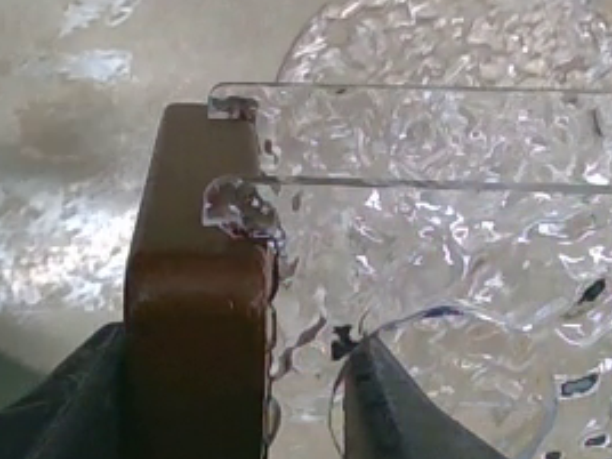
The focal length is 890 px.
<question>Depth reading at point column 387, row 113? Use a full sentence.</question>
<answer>Measured from the camera, point column 387, row 113 is 18.4 cm away.</answer>
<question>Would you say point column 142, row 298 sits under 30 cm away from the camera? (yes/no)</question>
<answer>Yes</answer>
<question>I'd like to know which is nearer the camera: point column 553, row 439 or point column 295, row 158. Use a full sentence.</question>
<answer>From the camera's viewpoint, the closer of point column 553, row 439 and point column 295, row 158 is point column 553, row 439.</answer>
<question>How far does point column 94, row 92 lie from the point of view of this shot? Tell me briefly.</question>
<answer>Point column 94, row 92 sits 26.1 cm from the camera.</answer>
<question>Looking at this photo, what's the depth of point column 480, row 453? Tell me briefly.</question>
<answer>Point column 480, row 453 is at a depth of 9.3 cm.</answer>
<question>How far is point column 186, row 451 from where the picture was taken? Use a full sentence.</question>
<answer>From where the picture was taken, point column 186, row 451 is about 12.8 cm away.</answer>
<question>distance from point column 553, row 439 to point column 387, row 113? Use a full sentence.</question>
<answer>Measured point to point, point column 553, row 439 and point column 387, row 113 are 7.2 cm apart.</answer>
